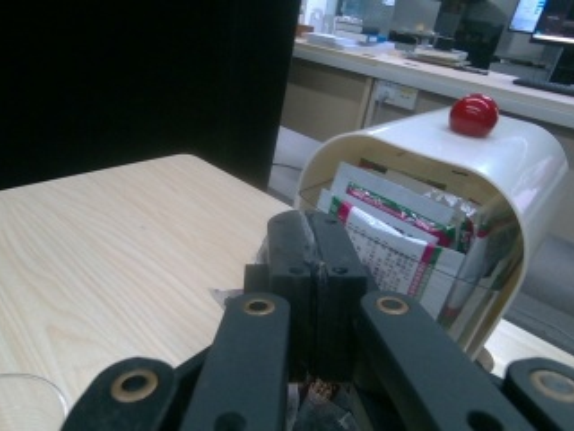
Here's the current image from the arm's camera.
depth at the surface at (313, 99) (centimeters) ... 175.8
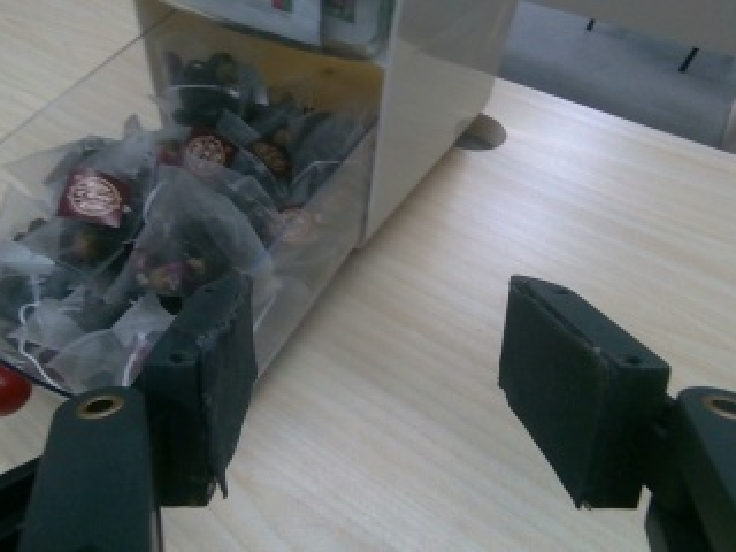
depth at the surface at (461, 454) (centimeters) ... 19.1
